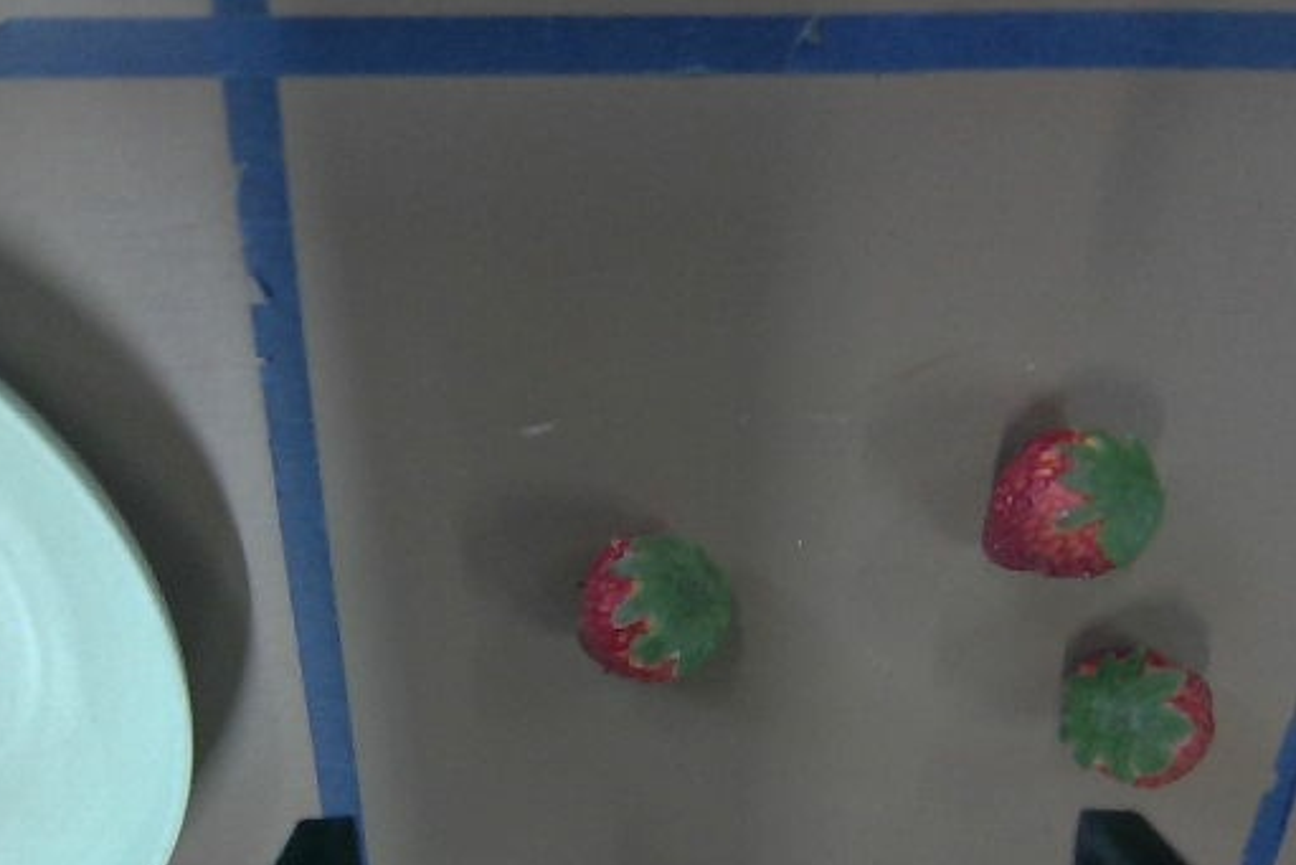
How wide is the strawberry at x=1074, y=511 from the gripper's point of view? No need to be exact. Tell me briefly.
A gripper closing on the strawberry at x=1074, y=511 needs an opening of about 3cm.
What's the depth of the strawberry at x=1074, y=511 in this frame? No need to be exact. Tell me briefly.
The z-distance from the camera to the strawberry at x=1074, y=511 is 23cm.
